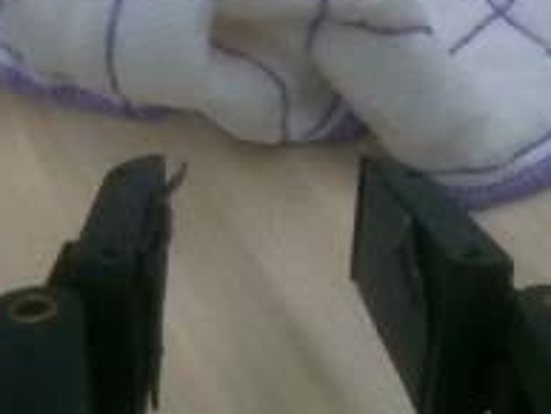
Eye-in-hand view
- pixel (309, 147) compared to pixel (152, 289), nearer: pixel (152, 289)
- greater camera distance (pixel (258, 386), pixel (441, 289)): pixel (258, 386)
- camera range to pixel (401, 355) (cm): 8.9
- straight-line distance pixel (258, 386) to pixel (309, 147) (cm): 6.1
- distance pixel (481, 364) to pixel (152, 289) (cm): 4.0
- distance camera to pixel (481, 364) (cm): 7.8
